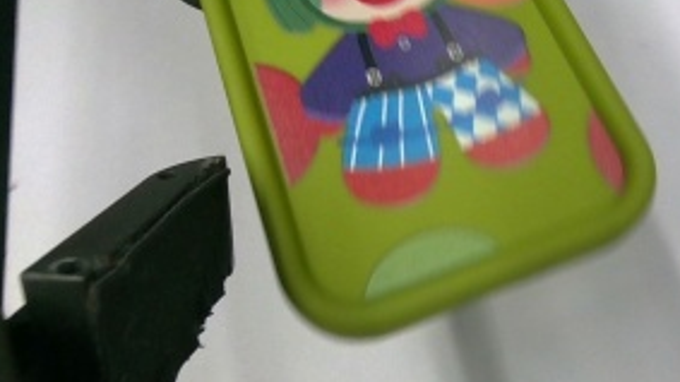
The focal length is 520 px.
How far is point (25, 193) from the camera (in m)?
0.195
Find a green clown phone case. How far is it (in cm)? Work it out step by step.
Location: (450, 162)
Edges: (232, 105), (564, 7)
Span in the image = √((564 − 232)² + (105 − 7)²) = 346 px
Physical span ≈ 7.6 cm
Depth = focal length × physical span ÷ span in the image = 520 × 7.6 ÷ 346 = 11.4 cm
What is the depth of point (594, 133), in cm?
11.0
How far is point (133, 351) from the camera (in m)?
0.060
